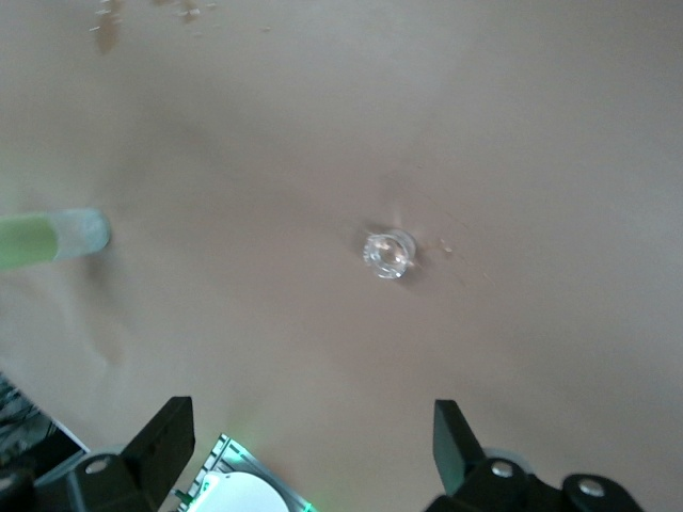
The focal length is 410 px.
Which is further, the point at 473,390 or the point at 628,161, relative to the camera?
the point at 473,390

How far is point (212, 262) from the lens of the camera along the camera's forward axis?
0.600 m

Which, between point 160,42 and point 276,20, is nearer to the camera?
point 276,20

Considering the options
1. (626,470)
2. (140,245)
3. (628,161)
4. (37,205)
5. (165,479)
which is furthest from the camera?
(37,205)

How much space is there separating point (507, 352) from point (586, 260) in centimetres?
13.4

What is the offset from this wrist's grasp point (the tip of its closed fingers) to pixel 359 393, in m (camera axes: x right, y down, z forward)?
(0.031, 0.124, 0.396)

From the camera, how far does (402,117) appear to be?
18.37 inches

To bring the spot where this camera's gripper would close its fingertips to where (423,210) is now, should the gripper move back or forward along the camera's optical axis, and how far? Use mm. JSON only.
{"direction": "forward", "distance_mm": 316}

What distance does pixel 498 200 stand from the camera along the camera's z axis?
0.450m

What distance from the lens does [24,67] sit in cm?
64.9

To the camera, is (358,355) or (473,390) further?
(358,355)

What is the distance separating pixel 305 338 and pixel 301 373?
55 mm

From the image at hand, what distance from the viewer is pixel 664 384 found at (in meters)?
0.430

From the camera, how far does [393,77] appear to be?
46.1cm

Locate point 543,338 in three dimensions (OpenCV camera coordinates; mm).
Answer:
(224, 91, 463)

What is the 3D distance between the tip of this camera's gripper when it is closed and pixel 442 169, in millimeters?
360

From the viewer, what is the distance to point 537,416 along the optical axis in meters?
0.483

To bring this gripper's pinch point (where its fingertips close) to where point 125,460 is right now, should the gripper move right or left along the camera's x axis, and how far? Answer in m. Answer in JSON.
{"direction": "left", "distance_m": 0.049}

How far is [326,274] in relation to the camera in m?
0.540

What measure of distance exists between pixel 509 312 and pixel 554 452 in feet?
0.591

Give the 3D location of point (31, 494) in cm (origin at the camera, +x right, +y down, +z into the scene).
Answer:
(-7.4, 5.6, 9.8)

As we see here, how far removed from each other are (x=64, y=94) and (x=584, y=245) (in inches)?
29.58

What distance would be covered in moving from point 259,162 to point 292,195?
63 millimetres

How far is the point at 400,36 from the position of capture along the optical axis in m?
0.450

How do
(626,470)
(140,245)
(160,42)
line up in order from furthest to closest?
1. (140,245)
2. (160,42)
3. (626,470)

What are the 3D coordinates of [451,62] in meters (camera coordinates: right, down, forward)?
(0.115, -0.209, 0.438)

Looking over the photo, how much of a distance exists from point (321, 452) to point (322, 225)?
0.335 m
